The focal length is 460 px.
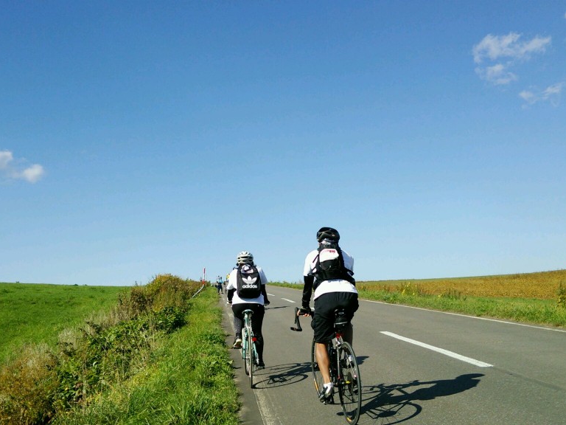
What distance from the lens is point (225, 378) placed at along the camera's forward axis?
732 centimetres

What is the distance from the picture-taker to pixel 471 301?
22.5 metres

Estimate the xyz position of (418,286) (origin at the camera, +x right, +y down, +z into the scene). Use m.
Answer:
(9.35, 5.15, 32.42)

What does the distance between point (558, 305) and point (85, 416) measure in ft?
49.7

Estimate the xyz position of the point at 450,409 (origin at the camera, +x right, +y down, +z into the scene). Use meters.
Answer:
(1.89, 2.23, 5.29)

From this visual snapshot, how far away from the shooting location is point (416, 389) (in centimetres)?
630

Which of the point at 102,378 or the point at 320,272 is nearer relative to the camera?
the point at 320,272

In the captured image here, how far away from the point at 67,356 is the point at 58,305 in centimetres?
2472

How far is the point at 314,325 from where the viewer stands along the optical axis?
17.4ft

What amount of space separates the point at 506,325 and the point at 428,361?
6.18 metres

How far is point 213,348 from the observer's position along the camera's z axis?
9.82 m

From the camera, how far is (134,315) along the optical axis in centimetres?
1947

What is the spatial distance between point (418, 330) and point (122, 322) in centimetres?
988

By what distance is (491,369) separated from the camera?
23.7 feet

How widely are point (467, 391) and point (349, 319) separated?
2.08 meters

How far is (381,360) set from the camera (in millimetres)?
8565

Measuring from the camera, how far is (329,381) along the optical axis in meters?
5.17

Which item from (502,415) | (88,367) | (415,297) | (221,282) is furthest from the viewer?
(221,282)

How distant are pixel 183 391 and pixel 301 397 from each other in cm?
162

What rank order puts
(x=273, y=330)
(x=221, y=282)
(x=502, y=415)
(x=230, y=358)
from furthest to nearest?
(x=221, y=282)
(x=273, y=330)
(x=230, y=358)
(x=502, y=415)

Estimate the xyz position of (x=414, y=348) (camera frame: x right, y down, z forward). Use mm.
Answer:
(2699, 2800, 9617)

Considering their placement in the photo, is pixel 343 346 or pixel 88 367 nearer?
pixel 343 346
